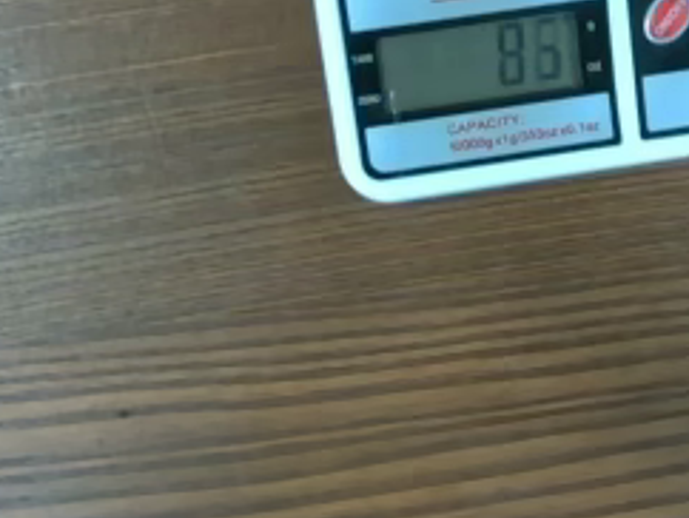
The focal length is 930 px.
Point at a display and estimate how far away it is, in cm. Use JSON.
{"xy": [505, 58], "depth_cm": 23.8}
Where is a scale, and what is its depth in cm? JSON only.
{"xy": [619, 12], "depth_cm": 23.8}
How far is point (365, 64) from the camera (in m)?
0.236
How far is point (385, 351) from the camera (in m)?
0.260
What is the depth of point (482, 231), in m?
0.260
